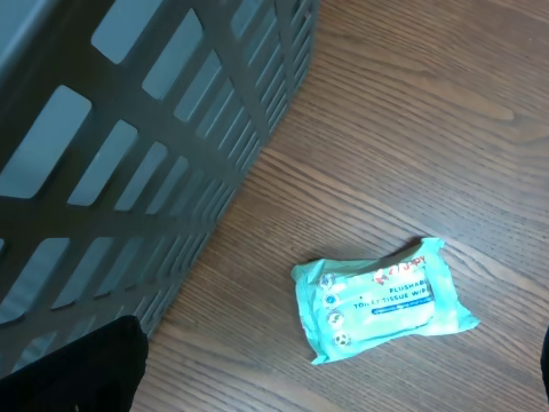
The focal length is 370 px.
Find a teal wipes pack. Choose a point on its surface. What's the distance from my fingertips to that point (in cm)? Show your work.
Where the fingertips would meet: at (323, 338), depth ~ 9.5 cm
Teal wipes pack: at (382, 300), depth ~ 27.3 cm
Ahead = object depth - fingertip depth = 27.3 - 9.5 = 17.8 cm
Right of the fingertips ~ 4.1 cm
Down from the fingertips ~ 3.5 cm
Straight-line distance = sqrt(ahead**2 + right**2 + down**2) = sqrt(17.8**2 + 4.1**2 + 3.5**2) = 18.6 cm
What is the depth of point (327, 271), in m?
0.284
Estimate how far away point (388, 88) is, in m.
0.323
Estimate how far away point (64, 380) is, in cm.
6.7
